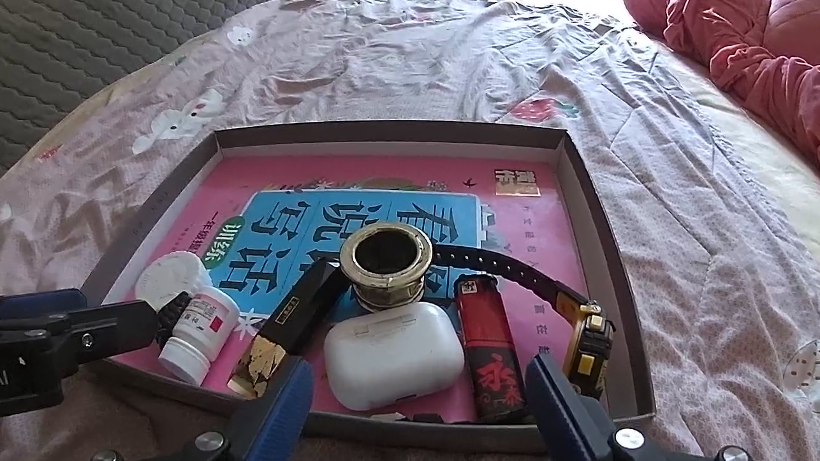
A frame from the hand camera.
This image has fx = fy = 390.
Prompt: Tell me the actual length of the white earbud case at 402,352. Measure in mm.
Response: About 59 mm.

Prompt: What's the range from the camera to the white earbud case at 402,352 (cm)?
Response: About 16.1 cm.

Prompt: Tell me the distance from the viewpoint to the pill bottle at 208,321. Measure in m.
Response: About 0.171 m.

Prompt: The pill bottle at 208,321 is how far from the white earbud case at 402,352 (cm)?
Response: About 9.8 cm.

